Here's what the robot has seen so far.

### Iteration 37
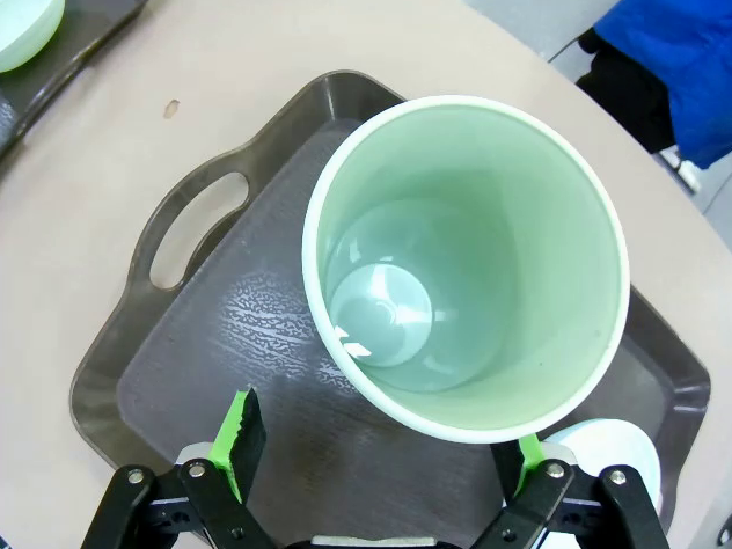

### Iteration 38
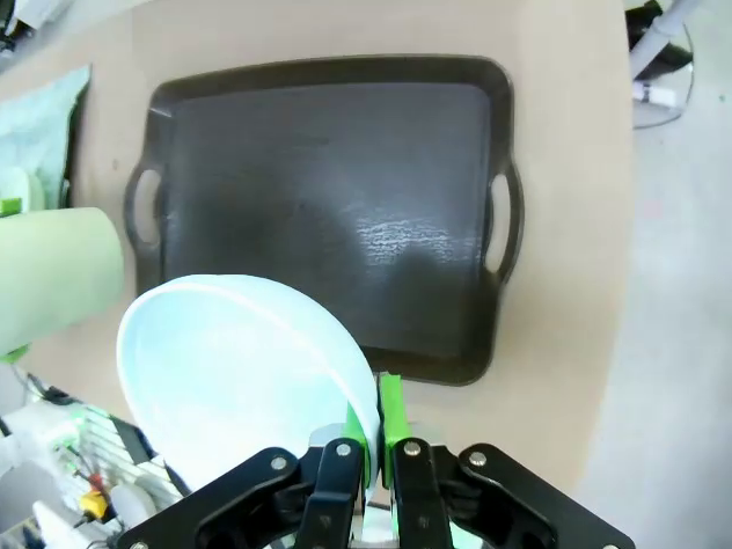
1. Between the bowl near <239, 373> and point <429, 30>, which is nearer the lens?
Pretty sure it's the bowl near <239, 373>.
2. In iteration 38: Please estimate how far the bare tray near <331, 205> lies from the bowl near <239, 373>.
Looks like 25.4 centimetres.
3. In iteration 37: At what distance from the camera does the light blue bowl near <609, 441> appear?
Somewhere near 20.0 centimetres.
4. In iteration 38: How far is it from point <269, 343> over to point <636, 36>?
approx 112.9 centimetres
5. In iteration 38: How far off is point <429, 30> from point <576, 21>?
14.5 centimetres or so.
